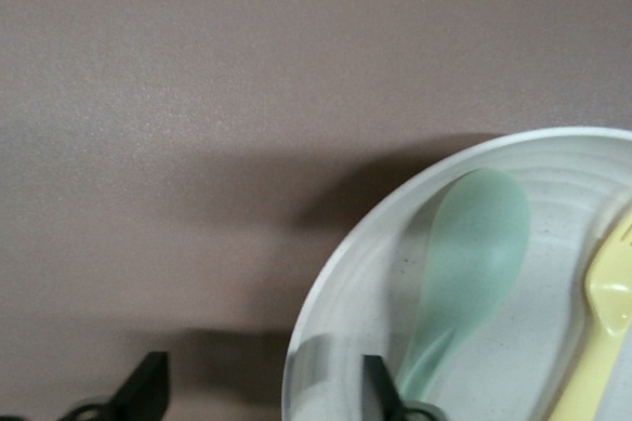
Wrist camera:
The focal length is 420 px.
Which of the fork @ [604, 320] or the spoon @ [472, 255] leaves more empty space between itself and the top of the image?
The fork.
Should someone who says the fork @ [604, 320] appears right of the gripper in the wrist camera view be corrected?
No.
Would a small pan to the left move the fork @ [604, 320] closer to the edge of the picture?
Yes.
Would moving the gripper right in the camera's view bring it closer to the spoon @ [472, 255]?
Yes.
If the gripper moved left, as seen from its wrist camera, would that carry it toward the spoon @ [472, 255]?
No.
